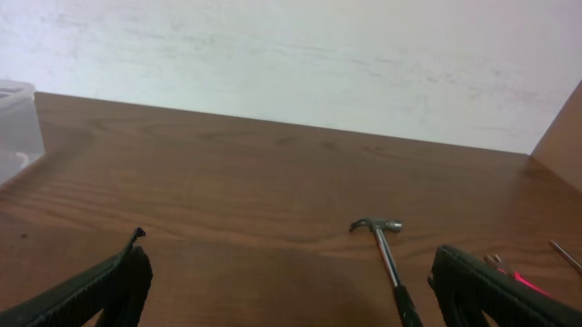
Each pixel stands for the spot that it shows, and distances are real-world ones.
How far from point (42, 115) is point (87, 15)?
0.19 meters

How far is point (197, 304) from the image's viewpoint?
0.837ft

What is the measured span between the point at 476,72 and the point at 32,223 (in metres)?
0.71

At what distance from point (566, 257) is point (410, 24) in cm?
41.3

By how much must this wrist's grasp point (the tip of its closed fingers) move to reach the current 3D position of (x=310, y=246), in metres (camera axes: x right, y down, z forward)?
(0.025, 0.060, 0.236)

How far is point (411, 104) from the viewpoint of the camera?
589 mm

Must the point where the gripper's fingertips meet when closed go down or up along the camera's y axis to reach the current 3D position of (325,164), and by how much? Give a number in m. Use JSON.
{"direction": "up", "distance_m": 0.030}

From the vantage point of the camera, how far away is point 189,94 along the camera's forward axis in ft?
1.93

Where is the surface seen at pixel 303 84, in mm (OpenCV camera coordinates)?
(29, -152, 572)

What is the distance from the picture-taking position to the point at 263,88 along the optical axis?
57.9 cm

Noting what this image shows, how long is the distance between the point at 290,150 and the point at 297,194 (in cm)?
12.7

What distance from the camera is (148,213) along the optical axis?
342mm

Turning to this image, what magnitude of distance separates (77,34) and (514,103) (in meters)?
0.85

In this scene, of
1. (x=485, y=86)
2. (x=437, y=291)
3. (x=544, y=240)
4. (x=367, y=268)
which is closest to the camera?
(x=437, y=291)

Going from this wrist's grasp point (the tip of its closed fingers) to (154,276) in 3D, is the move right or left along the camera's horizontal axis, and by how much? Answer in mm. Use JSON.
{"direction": "left", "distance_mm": 125}

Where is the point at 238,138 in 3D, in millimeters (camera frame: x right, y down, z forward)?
(-89, -43, 532)

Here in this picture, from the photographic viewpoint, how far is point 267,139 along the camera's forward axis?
543 millimetres

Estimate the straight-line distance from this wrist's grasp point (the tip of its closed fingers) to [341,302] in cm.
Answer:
21.1

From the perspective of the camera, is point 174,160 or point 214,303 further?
point 174,160

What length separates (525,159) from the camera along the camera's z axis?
62.2 cm

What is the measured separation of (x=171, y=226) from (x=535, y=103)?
0.70 m

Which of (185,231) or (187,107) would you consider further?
(187,107)

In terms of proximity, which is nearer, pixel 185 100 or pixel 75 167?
pixel 75 167

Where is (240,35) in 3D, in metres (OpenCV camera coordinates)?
(-0.086, -0.228, 0.530)

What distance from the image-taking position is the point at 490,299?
6.7 centimetres

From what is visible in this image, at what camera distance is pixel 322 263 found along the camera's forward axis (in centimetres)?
31.2

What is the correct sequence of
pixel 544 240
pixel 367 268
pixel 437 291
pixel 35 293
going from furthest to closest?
pixel 544 240 > pixel 367 268 > pixel 35 293 > pixel 437 291
